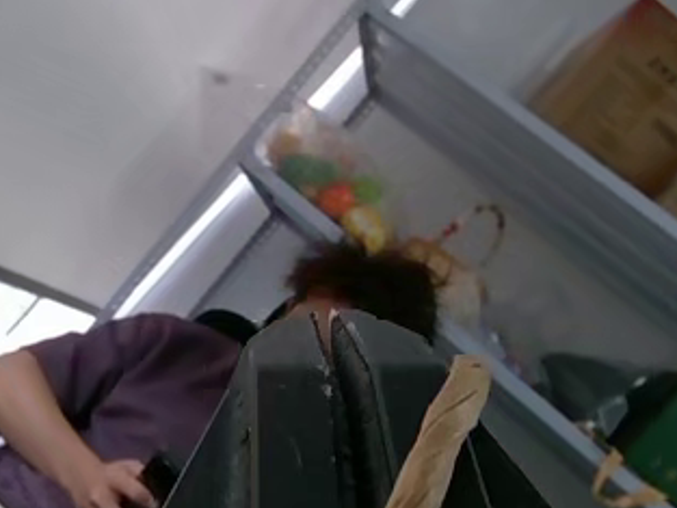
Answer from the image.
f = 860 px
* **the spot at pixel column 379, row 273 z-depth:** 112.9 centimetres
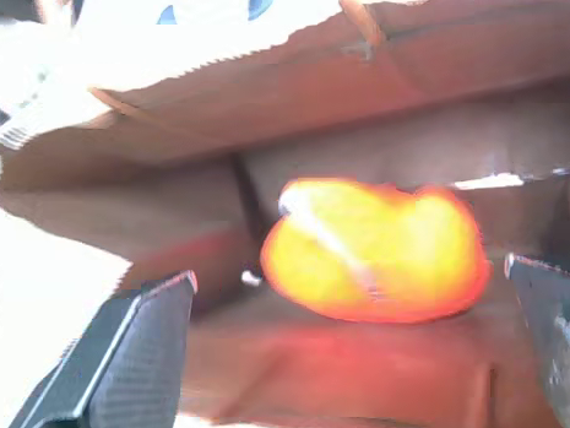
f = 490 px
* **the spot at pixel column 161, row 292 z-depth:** 8.9 centimetres
